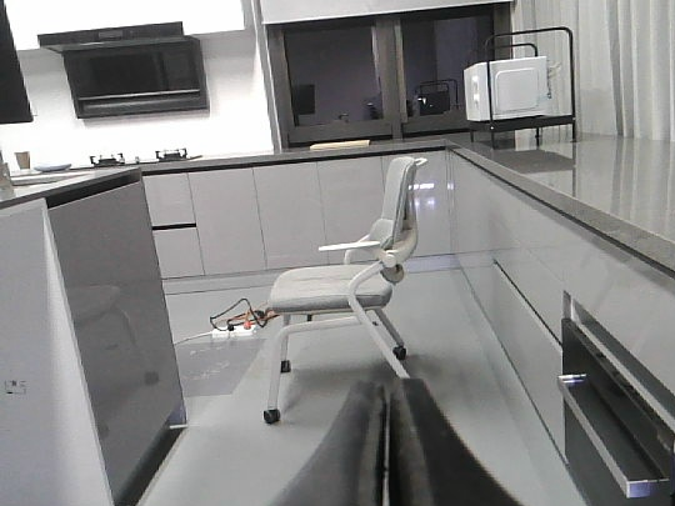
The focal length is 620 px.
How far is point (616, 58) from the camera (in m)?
2.683
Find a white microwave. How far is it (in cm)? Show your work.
Position in the image: (520, 90)
Edge pixels: (504, 60), (510, 118)
Size in the image = sqrt((510 - 504)^2 + (118 - 60)^2) = 58 px
Physical size ≈ 23.7 cm
Depth = focal length * physical size / size in the image = 620 * 23.7 / 58 = 253.3 cm
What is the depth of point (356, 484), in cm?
8.0
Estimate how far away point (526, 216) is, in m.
1.704
